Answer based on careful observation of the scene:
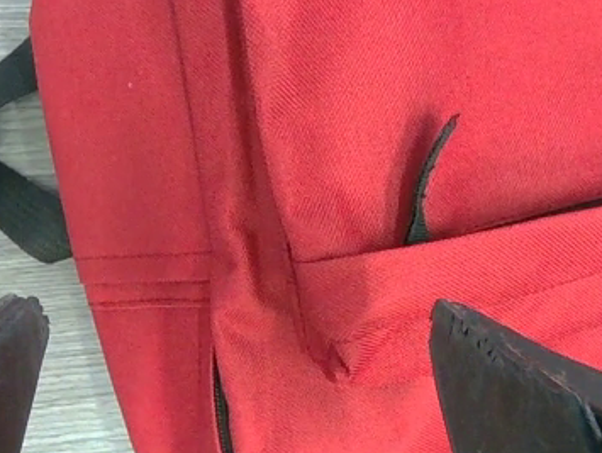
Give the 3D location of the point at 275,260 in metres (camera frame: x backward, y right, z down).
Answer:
(-0.220, -0.009, 0.011)

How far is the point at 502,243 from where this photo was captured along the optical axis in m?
0.210

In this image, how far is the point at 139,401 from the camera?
0.251 metres

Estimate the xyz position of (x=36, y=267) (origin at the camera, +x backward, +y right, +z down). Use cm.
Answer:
(-27.2, -11.1, 1.7)

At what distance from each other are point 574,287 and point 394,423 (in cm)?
7.6

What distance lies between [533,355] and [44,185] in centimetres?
22.0

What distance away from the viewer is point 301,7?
0.192 metres

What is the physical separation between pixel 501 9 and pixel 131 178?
0.452 feet

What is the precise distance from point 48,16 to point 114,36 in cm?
2.9

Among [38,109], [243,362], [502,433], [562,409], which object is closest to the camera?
[562,409]

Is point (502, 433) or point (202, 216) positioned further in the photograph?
point (202, 216)

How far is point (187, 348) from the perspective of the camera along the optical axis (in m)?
0.243

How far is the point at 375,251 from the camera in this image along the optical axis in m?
0.203

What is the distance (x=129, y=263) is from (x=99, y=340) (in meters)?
0.054

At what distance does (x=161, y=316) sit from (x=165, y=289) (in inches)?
0.42

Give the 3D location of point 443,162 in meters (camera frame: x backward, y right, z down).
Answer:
(-0.214, 0.044, -0.020)

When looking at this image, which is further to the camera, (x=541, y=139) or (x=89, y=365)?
(x=89, y=365)

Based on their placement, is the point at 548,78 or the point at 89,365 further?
the point at 89,365

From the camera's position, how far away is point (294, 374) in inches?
8.93

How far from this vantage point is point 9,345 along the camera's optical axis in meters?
0.123

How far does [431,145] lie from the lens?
21.1 cm

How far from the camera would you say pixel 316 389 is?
229 millimetres

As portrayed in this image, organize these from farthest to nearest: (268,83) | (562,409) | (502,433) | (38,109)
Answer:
(38,109)
(268,83)
(502,433)
(562,409)
